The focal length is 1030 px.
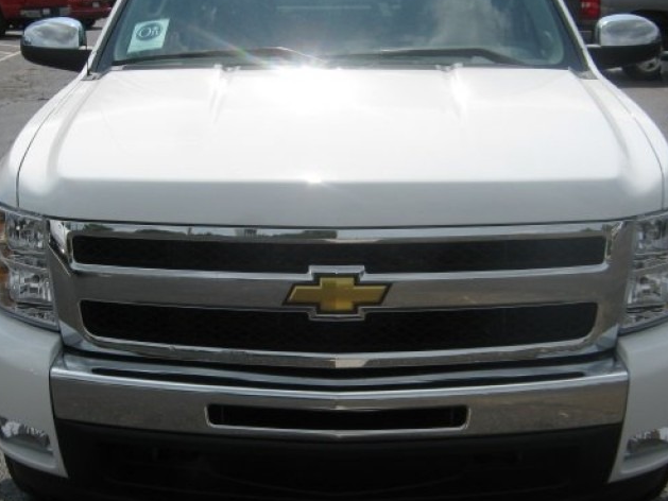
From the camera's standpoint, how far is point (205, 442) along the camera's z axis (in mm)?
2543

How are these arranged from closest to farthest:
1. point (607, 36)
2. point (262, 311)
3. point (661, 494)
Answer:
point (262, 311), point (661, 494), point (607, 36)

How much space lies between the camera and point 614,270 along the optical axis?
2610mm

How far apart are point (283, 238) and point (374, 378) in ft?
1.39

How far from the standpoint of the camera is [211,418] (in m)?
2.54

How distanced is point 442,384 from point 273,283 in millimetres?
489

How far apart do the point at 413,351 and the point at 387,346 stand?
68mm

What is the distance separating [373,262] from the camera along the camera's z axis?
252 cm

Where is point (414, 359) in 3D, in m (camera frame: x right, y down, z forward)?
(0.20, 0.27, 2.58)

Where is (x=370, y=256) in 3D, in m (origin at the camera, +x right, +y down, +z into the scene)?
(0.09, 0.01, 2.52)

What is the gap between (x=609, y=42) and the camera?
14.4 feet

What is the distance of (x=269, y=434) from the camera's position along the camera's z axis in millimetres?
2528

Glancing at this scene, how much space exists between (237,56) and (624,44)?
5.68ft

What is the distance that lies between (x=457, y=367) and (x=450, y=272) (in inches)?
10.1

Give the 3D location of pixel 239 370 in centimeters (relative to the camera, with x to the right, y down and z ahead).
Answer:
(-24, 30, 260)

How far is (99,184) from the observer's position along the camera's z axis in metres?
2.61

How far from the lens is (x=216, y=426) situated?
100 inches

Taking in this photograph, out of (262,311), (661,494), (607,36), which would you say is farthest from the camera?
(607,36)

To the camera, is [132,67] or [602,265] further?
[132,67]

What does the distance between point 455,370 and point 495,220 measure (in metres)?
0.39

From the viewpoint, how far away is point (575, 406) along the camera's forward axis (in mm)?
2563

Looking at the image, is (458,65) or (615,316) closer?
(615,316)

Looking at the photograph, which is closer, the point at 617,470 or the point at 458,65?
the point at 617,470
